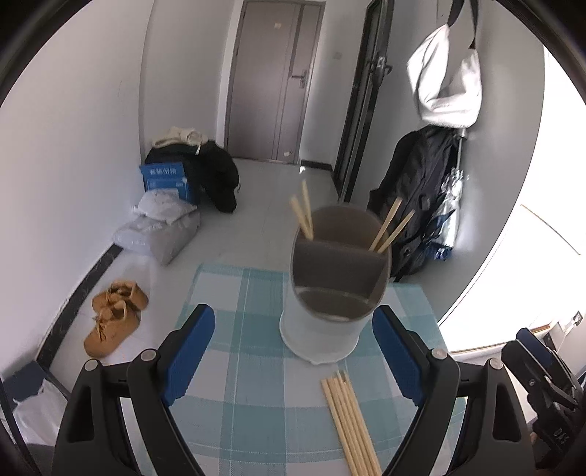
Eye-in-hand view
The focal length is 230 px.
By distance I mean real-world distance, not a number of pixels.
### Q: distance between the point at <355, 247> and the point at <188, 126>?
About 178.6 cm

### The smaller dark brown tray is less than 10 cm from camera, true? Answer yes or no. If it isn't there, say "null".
null

### Camera-to-white utensil holder range? If it isn't there, say "null".
About 23.2 cm

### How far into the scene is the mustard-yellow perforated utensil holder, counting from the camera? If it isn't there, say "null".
null

### So how far away from us is the point at <135, 254> in this picture?
About 93.0 cm

